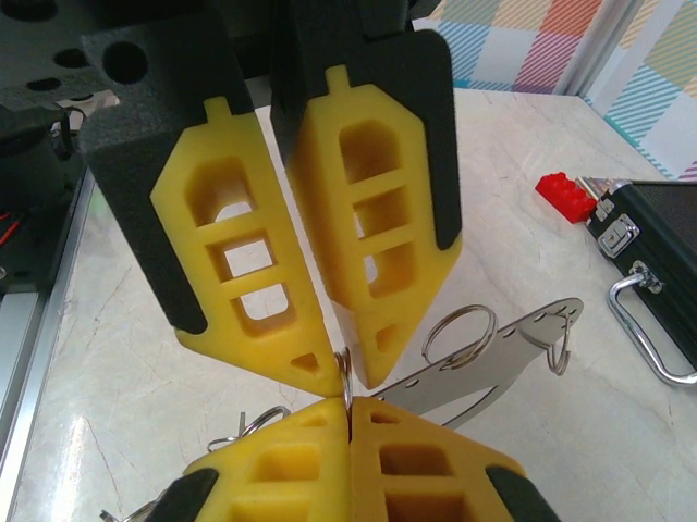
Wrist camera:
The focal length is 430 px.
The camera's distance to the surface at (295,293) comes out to 7.9 cm.
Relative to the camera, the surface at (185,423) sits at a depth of 26.8 cm.
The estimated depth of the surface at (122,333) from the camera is 30.1 cm.
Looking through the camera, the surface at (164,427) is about 26.5 cm away.
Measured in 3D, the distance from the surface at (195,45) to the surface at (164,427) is 25.8 cm.
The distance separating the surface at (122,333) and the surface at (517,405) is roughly 29.1 cm.
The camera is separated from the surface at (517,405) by 31.5 cm.
